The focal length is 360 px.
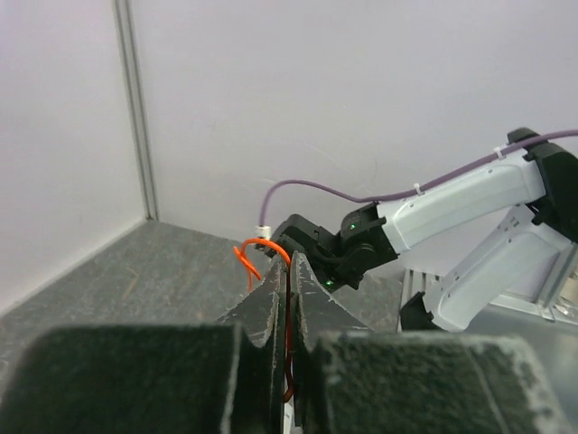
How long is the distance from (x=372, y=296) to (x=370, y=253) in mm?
362

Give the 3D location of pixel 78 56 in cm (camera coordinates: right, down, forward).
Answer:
(-45.2, -33.6, 73.0)

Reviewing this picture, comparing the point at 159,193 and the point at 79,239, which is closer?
the point at 79,239

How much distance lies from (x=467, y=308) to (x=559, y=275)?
39.2cm

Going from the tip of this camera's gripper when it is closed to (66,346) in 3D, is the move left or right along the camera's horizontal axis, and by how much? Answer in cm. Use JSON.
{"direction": "left", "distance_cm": 1.9}

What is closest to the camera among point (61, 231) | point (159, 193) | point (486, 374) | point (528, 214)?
point (486, 374)

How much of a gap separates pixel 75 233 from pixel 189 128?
0.362m

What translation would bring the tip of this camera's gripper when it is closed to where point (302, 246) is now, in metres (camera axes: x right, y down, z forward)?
(0.013, 0.018, 0.320)

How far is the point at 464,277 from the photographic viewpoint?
18.58 inches

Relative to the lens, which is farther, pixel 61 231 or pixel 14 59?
pixel 61 231

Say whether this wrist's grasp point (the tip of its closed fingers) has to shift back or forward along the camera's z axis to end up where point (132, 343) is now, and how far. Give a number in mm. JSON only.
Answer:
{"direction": "back", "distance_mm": 116}

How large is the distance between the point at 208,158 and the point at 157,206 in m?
0.250

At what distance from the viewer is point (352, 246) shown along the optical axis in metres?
0.451

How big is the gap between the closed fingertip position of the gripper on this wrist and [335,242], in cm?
34.4

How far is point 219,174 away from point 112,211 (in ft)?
0.949

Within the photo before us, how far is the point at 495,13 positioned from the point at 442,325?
0.521 meters

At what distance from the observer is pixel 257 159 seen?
858 mm

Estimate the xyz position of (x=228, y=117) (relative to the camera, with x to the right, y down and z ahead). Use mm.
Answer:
(-155, -238, 835)

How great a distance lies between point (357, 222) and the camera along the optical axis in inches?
18.19

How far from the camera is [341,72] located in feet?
2.331

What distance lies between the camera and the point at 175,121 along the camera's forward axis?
2.913ft

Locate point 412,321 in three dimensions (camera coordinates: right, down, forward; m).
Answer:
(0.174, 0.153, 0.521)

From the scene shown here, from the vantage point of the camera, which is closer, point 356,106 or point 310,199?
point 356,106

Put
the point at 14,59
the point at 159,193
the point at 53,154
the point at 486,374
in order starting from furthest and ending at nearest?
the point at 159,193 > the point at 53,154 > the point at 14,59 > the point at 486,374

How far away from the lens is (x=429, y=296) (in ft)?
1.702

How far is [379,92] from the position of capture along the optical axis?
70.3 cm

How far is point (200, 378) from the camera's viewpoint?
3.7 centimetres
